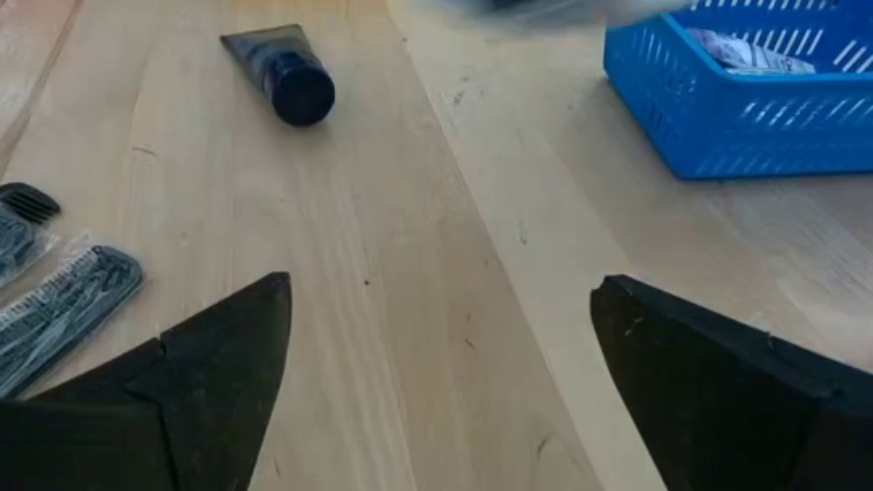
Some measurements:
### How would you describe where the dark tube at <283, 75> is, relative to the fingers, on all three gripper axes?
Left: 5.6 centimetres / up: 2.9 centimetres / forward: 13.7 centimetres.

